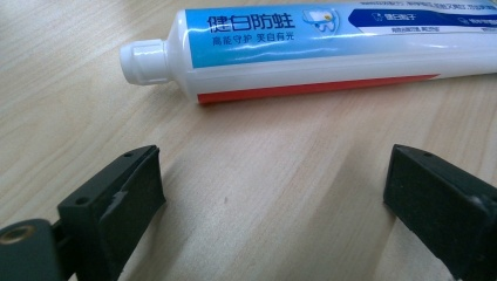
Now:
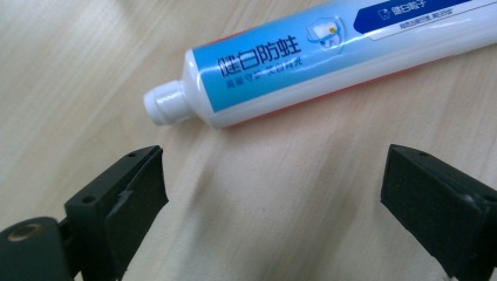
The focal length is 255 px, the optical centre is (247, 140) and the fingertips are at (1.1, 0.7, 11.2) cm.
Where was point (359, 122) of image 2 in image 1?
[344, 125]
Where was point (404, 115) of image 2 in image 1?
[391, 126]
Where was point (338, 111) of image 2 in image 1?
[323, 112]
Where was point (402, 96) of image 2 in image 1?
[389, 109]
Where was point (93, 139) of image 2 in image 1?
[51, 97]
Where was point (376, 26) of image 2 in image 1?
[369, 24]
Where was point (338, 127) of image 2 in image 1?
[322, 126]
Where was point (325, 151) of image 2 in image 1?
[305, 148]
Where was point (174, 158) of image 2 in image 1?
[136, 130]
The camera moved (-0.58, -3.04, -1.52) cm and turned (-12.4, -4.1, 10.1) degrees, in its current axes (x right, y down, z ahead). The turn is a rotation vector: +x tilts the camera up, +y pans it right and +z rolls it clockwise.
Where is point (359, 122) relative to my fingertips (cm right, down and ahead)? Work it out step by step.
In image 1: (344, 125)
Lens distortion: small
Without the rotation = (344, 125) rotated by (12.4, 4.1, -10.1) degrees = (361, 47)
Shift in y = 47 - 122 = -75 px
Pixels from centre = 47 - 140 = -93 px
Depth = (focal length * move down - pixels from centre * move ahead) / shift = (255 * (-3.04) - (-93) * (-1.52)) / (-75) = (-775.2 - 141.36) / (-75) = -916.56 / (-75) = 12.2 cm
Right of the camera = (x - centre x) * depth / focal length = (359 - 247) * 12.2 / 255 = 5.4 cm
Down from the camera = (y - centre y) * depth / focal length = (122 - 140) * 12.2 / 255 = -0.9 cm
From the fingertips = (right, down, depth) - fingertips = (5.4, -0.9, 12.2) - (1.1, 0.7, 11.2) = (4.3, -1.6, 1.0) cm
Is that point where the fingertips would close? maybe
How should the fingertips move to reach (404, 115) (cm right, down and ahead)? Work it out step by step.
In image 1: (391, 126)
Lens distortion: small
Without the rotation = (391, 126) rotated by (12.4, 4.1, -10.1) degrees = (414, 38)
Shift in y = 38 - 115 = -77 px
Pixels from centre = 38 - 140 = -102 px
Depth = (focal length * move down - pixels from centre * move ahead) / shift = (255 * (-3.04) - (-102) * (-1.52)) / (-77) = (-775.2 - 155.04) / (-77) = -930.24 / (-77) = 12.1 cm
Right of the camera: about 7.6 cm
Down from the camera: about -1.2 cm
From the fingertips = (right, down, depth) - fingertips = (7.6, -1.2, 12.1) - (1.1, 0.7, 11.2) = (6.5, -1.9, 0.9) cm
Is that point where the fingertips would close? no
